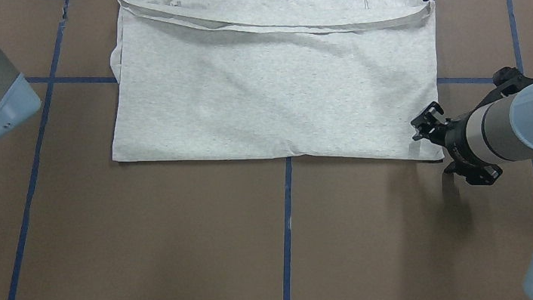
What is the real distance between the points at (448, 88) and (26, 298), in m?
0.734
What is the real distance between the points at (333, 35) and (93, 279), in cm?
54.6
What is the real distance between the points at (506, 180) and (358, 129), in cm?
24.8
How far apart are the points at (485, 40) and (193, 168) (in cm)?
55.2
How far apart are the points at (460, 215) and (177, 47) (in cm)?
54.4
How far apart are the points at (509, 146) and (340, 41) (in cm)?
40.5
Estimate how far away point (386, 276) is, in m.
0.786
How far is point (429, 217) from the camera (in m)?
0.819
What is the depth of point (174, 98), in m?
0.874
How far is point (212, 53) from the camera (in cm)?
90.9
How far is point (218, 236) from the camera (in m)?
0.803
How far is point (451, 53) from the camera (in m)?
0.927
